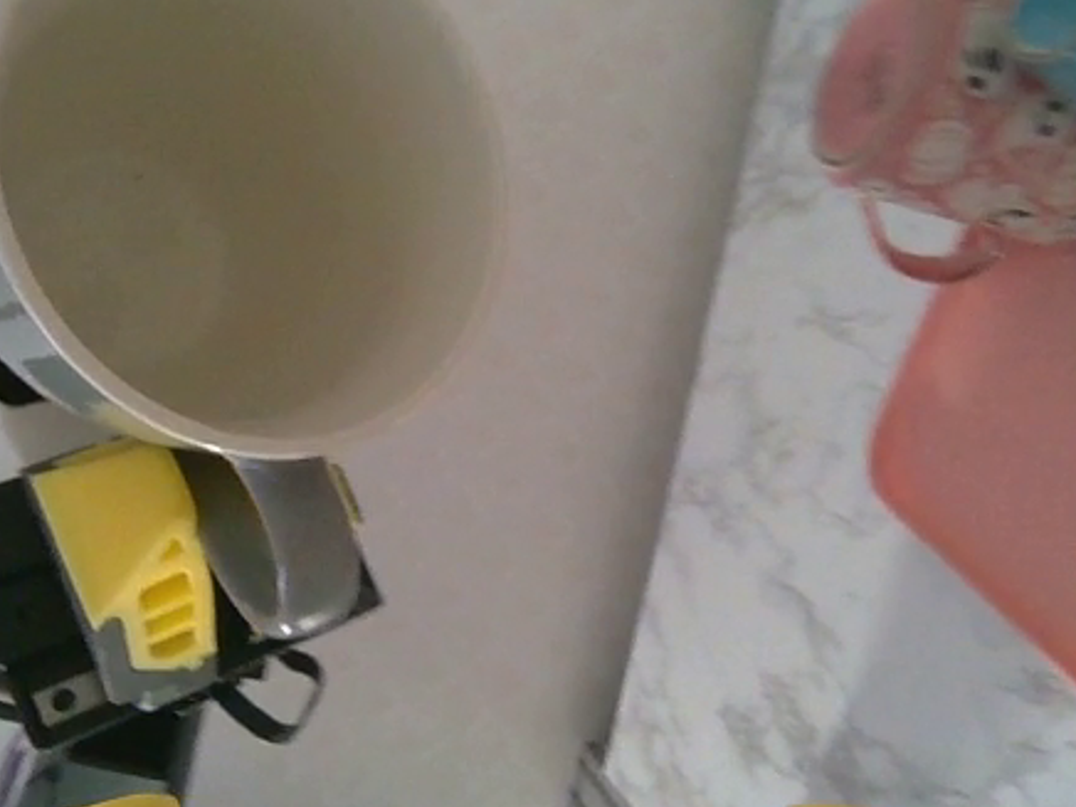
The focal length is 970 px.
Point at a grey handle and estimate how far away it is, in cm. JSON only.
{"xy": [275, 531], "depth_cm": 18.7}
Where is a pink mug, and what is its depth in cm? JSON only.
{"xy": [934, 124], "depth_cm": 35.0}
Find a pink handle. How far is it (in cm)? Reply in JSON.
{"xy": [929, 267], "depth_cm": 46.4}
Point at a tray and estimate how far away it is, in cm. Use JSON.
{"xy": [1072, 438], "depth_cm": 39.5}
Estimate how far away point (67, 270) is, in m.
0.192
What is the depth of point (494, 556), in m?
0.812
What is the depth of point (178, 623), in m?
0.209
